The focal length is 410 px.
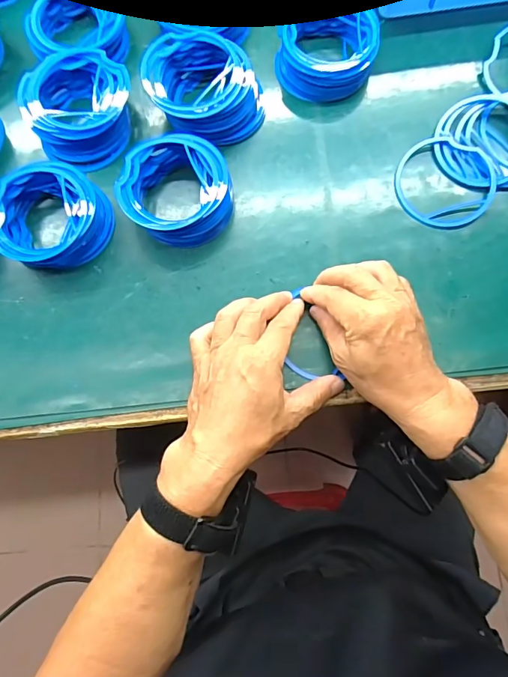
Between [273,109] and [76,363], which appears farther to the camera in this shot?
[273,109]

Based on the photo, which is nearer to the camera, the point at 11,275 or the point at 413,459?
the point at 413,459

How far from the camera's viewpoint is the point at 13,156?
0.458 metres

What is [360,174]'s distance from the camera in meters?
0.418

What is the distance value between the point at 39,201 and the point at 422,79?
1.384 feet

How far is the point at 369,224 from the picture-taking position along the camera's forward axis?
405 millimetres

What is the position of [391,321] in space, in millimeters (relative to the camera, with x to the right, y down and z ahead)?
(103, -13, 311)

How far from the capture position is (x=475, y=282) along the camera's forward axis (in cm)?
38.6

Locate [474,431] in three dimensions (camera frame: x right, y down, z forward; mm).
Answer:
(162, 69, 305)

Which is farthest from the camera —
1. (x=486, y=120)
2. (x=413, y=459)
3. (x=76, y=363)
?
(x=486, y=120)

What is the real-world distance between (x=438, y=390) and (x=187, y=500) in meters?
0.206

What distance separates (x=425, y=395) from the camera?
0.315 metres

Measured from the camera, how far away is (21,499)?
1.069 meters

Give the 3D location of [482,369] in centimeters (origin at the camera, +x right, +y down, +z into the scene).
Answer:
(20.5, 2.8, 37.2)

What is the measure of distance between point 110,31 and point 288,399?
1.394ft

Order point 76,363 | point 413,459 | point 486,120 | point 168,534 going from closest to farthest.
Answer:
point 168,534
point 413,459
point 76,363
point 486,120

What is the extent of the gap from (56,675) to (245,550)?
26.4 centimetres

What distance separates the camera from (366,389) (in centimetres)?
32.9

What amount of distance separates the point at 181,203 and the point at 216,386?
219mm

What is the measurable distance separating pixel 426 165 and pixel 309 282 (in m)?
0.170

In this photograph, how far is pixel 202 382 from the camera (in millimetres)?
342

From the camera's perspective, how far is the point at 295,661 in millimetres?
264

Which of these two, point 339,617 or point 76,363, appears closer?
point 339,617
